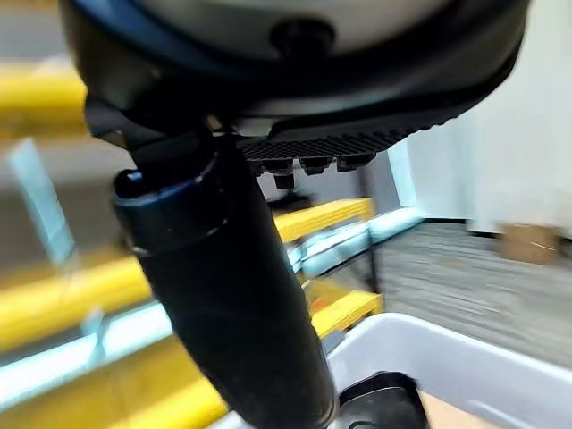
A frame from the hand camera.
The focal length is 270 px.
Under 27 cm from the camera, the spot at pixel (388,315)? Write 1 for yes and 0 for no.
0
Please determine how far apart the spot at pixel (388,315) and the spot at pixel (449,315) are.
Approximately 87.4 cm.
dist the spot at pixel (441,49) to the spot at pixel (190,283)?
Approximately 7.0 cm.
What is the true 3D distance from the spot at pixel (239,369) to the spot at pixel (542,275)?
Approximately 165.4 cm.
Answer this for the image: the spot at pixel (441,49) closer to the camera than the spot at pixel (239,369)? Write 1 for yes and 0 for no.
1
Estimate how far from the lens the spot at pixel (135,140) is.
Approximately 5.9 cm.
How far does the camera sit from the spot at pixel (449,315)?
Approximately 109.0 cm.
